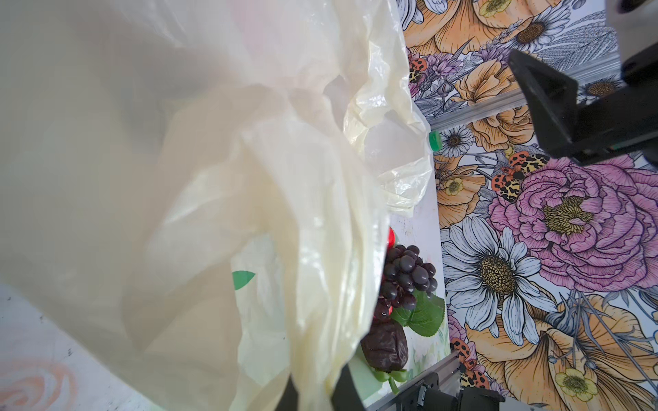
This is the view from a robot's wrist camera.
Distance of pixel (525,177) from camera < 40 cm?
No
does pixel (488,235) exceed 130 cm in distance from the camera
No
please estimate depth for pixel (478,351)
67.7 cm
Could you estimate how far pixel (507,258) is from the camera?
68.1 cm
